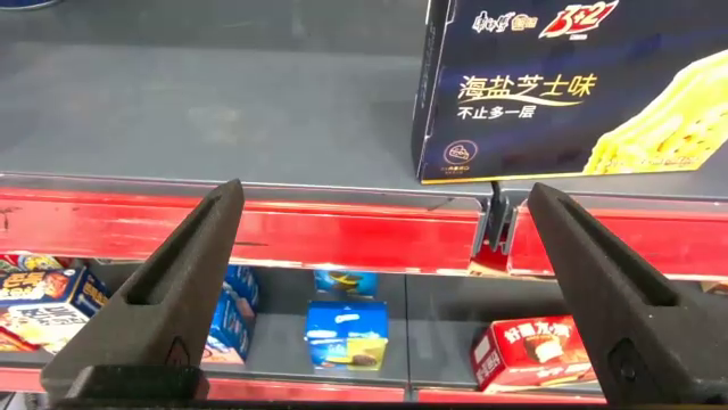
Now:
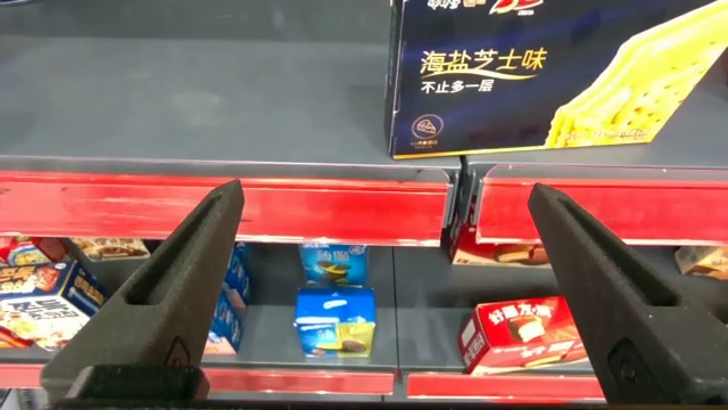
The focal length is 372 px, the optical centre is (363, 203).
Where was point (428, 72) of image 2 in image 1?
[466, 97]
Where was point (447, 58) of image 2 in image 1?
[488, 83]
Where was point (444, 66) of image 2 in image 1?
[484, 91]
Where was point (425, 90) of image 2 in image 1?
[462, 116]
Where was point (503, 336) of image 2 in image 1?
[519, 355]
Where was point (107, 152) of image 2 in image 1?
[121, 170]
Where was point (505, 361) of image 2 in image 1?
[520, 380]
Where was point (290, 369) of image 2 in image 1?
[297, 381]
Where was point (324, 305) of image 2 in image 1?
[336, 319]
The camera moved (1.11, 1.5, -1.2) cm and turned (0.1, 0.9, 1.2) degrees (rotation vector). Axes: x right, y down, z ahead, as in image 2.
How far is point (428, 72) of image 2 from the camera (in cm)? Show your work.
Match in image 1: (466, 97)
Lens distortion: small
With the camera's turn undone = (466, 97) rotated by (-0.1, -0.9, -1.2) degrees = (457, 96)
Shift in x = 457 - 428 = 29 px
Pixels from centre = 457 - 363 = 94 px
Depth = (focal length · move right - pixels from centre · move ahead) / shift = (372 · 1.11 - 94 · (-1.2)) / 29 = (412.92 - (-112.8)) / 29 = 525.72 / 29 = 18.1 cm
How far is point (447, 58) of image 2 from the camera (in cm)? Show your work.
Match in image 1: (488, 83)
Lens distortion: small
With the camera's turn undone = (488, 83) rotated by (-0.1, -0.9, -1.2) degrees = (479, 82)
Shift in x = 479 - 447 = 32 px
Pixels from centre = 479 - 363 = 116 px
Depth = (focal length · move right - pixels from centre · move ahead) / shift = (372 · 1.11 - 116 · (-1.2)) / 32 = (412.92 - (-139.2)) / 32 = 552.12 / 32 = 17.3 cm
